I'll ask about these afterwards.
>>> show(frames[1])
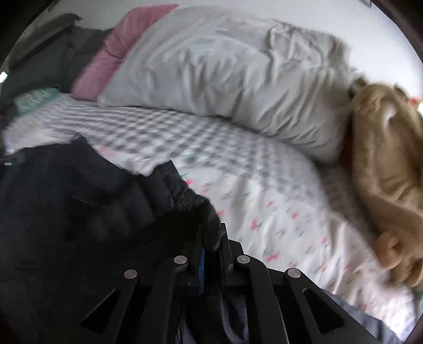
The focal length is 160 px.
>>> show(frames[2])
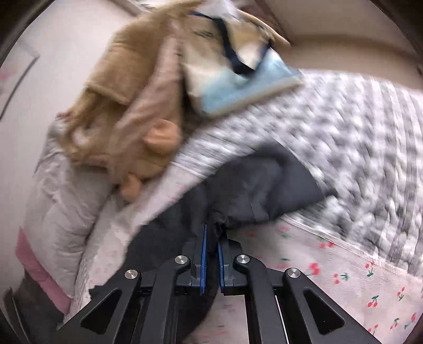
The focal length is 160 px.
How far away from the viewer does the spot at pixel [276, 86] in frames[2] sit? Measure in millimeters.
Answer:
That's 237 millimetres.
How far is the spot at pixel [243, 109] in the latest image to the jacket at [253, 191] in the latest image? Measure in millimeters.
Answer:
I get 196 millimetres.
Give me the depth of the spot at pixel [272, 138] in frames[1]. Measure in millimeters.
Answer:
The depth is 373 millimetres.
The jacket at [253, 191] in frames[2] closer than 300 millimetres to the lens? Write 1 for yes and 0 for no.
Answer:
1
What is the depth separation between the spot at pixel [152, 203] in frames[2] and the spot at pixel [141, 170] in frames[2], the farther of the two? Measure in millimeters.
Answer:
The spot at pixel [141, 170] in frames[2] is farther by 66 millimetres.
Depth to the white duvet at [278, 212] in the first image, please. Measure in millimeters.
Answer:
Estimated at 179 millimetres.
